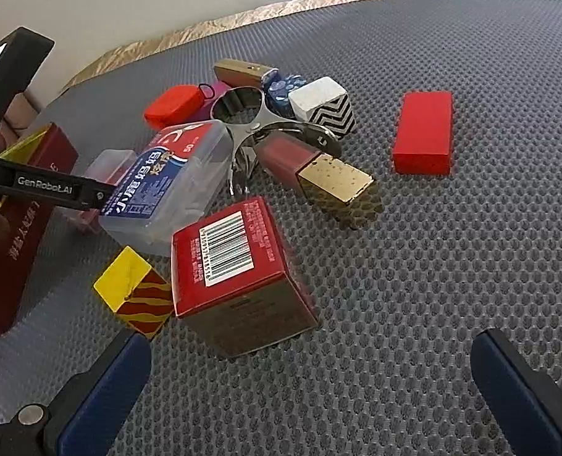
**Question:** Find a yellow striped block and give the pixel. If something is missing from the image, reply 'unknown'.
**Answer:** 134,290

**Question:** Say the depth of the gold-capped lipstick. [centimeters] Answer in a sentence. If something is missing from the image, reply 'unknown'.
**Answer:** Looking through the camera, the gold-capped lipstick is about 22.0 centimetres away.

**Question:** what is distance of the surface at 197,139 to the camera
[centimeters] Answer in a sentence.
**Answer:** In this image, the depth of the surface at 197,139 is roughly 25.1 centimetres.

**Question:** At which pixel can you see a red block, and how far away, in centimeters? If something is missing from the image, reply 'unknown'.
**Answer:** 423,142, 21.9 centimetres

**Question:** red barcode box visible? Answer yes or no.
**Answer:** yes

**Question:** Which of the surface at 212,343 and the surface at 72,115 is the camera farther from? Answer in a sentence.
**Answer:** In terms of distance to the camera, between the surface at 212,343 and the surface at 72,115 the larger belongs to the surface at 72,115.

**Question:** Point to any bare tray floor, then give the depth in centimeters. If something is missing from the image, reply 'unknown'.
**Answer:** unknown

